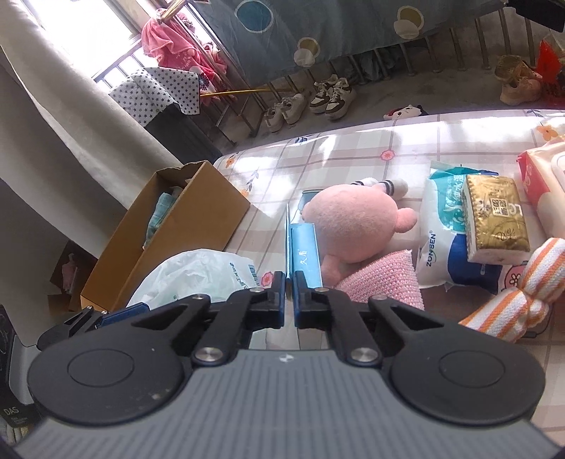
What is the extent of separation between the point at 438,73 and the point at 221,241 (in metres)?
1.326

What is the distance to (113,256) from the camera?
1.727ft

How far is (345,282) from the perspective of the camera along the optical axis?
0.243 m

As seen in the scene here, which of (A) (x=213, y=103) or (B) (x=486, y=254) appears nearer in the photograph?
(B) (x=486, y=254)

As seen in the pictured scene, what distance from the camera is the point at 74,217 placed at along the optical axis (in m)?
0.749

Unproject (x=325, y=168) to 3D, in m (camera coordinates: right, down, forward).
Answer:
(0.060, -0.076, 0.418)

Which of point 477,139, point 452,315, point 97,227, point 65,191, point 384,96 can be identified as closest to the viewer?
point 452,315

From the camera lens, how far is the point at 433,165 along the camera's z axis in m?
0.293

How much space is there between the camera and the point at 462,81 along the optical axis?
938mm

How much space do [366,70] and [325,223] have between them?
1361 mm

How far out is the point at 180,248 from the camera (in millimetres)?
386

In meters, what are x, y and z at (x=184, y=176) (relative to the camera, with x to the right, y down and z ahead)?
(-0.221, -0.084, 0.531)

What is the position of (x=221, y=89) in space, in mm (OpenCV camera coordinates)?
(-484, -913, 1716)

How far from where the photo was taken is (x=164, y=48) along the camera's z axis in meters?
1.393

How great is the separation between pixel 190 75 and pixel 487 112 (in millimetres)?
1326

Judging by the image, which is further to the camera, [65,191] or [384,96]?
[384,96]

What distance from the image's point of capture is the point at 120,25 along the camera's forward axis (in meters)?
1.344

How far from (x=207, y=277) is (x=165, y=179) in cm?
42.9

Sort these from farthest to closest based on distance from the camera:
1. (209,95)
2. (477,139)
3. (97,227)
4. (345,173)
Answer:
(209,95) → (97,227) → (345,173) → (477,139)

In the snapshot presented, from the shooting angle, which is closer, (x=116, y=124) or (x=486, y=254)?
(x=486, y=254)

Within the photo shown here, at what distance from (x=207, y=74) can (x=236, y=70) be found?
0.224 meters

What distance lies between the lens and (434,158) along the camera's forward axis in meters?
0.310

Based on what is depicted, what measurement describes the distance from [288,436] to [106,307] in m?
0.682
